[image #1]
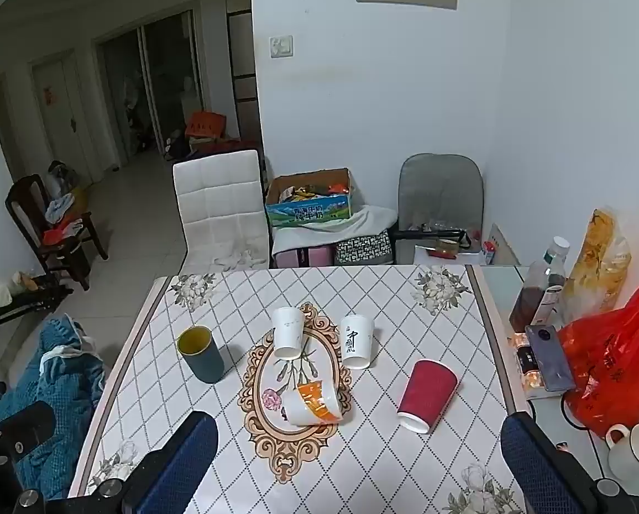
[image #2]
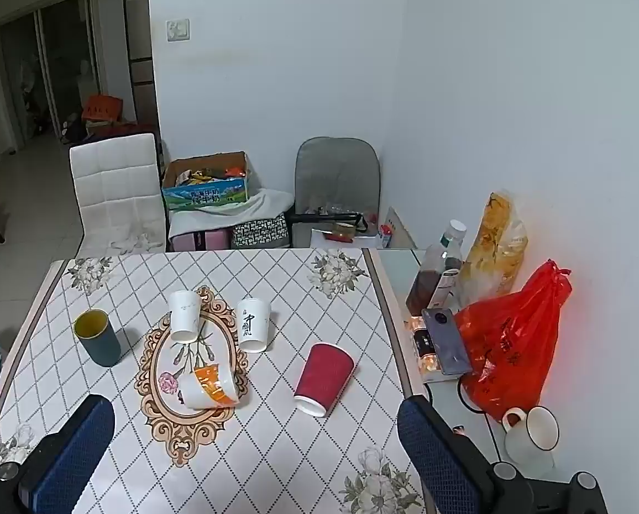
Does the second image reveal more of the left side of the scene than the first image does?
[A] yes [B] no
B
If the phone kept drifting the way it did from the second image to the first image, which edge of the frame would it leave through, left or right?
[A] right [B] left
A
